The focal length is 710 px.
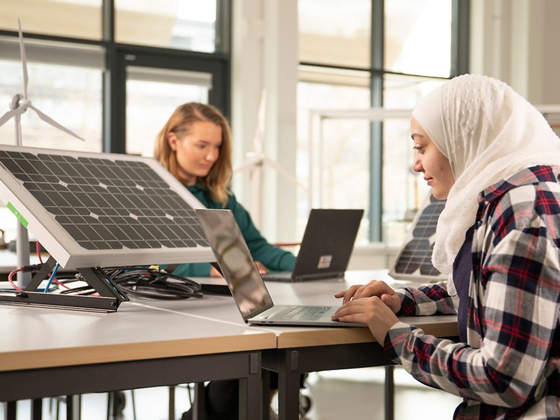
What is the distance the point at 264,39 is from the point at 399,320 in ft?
16.8

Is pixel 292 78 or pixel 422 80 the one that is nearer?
pixel 292 78

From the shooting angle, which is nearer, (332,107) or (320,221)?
(320,221)

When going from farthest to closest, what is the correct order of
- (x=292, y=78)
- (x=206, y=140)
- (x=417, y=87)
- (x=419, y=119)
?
(x=417, y=87) > (x=292, y=78) > (x=206, y=140) > (x=419, y=119)

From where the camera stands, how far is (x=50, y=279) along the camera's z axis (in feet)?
5.00

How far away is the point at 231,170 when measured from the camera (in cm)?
272

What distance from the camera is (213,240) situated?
1.23 m

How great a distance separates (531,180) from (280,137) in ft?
16.4

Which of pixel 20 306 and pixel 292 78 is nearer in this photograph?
pixel 20 306

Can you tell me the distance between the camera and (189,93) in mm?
6029

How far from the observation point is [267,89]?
6.06m

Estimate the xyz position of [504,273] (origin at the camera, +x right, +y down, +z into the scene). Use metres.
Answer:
(0.32, 0.09, 1.02)

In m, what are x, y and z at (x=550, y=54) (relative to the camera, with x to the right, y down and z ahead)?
(2.82, -1.63, 7.42)

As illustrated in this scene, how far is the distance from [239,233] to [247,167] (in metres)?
3.54

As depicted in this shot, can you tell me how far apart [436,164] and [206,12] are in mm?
5191

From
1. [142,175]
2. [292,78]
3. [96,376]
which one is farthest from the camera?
[292,78]

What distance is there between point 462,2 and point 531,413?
706 centimetres

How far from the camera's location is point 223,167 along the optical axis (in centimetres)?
270

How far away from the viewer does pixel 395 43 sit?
23.3ft

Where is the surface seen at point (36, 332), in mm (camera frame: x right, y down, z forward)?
(-378, 189, 1116)

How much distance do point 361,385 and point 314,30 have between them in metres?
3.72

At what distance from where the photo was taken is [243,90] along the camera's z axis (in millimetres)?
5939

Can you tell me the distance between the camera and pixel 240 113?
5908mm
